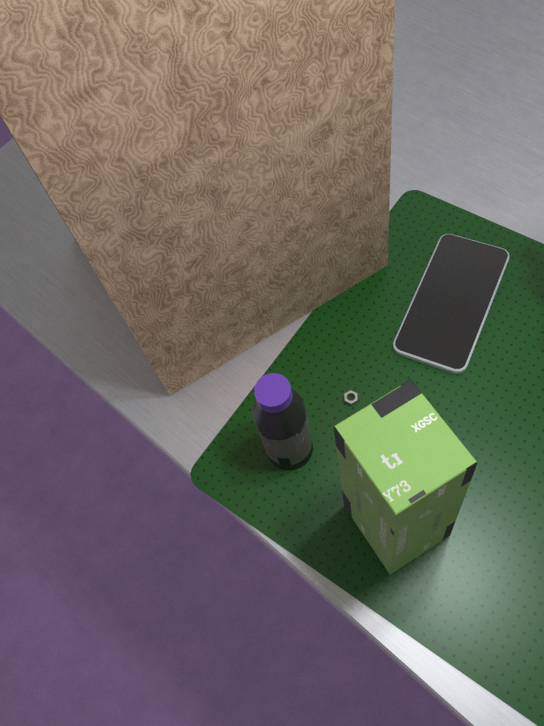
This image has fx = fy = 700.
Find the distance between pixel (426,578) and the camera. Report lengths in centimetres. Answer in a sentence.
From the viewpoint of this photo, pixel (426,578) is 61.3 cm away.
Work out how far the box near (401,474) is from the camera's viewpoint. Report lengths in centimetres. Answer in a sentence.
The box near (401,474) appears at a camera distance of 46.1 cm.
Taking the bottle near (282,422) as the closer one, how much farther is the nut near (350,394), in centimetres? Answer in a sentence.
With the bottle near (282,422) set to zero depth, the nut near (350,394) sits at 11.5 cm.
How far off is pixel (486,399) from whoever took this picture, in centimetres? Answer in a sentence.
Relative to the camera, pixel (486,399) sits at a depth of 68.3 cm.
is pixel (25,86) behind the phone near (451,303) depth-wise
Nope.
